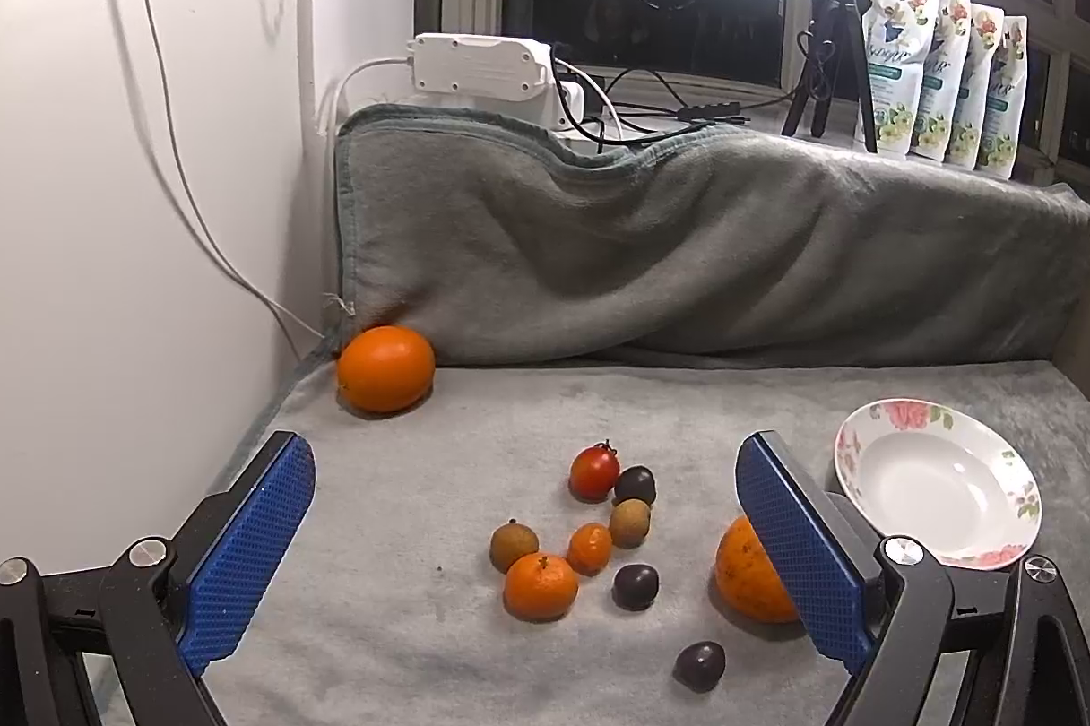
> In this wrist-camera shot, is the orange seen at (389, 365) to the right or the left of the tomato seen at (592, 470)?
left
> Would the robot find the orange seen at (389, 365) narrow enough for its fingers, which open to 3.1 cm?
no
